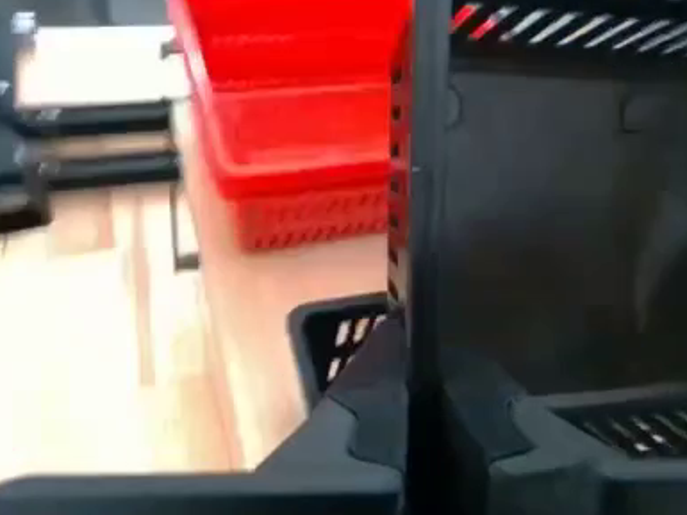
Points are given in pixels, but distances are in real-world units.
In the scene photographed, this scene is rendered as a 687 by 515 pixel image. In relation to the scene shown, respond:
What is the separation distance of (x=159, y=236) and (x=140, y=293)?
47mm

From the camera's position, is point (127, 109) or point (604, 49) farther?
point (127, 109)

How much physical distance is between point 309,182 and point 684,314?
0.14m

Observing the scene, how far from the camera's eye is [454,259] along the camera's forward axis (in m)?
0.17

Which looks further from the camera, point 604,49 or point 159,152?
point 159,152

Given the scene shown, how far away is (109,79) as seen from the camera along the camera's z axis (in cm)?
47.5

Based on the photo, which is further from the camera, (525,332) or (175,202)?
(175,202)

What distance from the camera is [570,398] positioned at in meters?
0.19

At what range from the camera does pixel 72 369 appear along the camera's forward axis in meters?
0.35

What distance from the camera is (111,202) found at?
1.382 feet

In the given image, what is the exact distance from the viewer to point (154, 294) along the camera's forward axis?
1.278 feet

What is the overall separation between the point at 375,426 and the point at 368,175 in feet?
0.60

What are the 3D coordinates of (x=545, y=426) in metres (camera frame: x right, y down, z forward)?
(0.024, 0.020, 0.067)

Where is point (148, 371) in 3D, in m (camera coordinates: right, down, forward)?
(-0.121, 0.071, 0.362)

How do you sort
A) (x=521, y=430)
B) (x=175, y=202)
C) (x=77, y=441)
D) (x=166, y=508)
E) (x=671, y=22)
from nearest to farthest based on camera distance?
(x=166, y=508) → (x=521, y=430) → (x=671, y=22) → (x=77, y=441) → (x=175, y=202)

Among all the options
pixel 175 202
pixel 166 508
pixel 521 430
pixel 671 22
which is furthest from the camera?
pixel 175 202

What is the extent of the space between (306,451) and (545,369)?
0.14 meters

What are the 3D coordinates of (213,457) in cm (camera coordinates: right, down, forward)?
(-7.7, 11.8, 34.3)

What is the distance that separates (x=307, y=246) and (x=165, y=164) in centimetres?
21.7

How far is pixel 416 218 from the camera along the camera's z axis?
0.08m

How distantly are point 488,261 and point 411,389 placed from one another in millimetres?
98

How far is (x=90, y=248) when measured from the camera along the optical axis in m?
0.40

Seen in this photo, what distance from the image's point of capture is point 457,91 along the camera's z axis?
16.3 centimetres
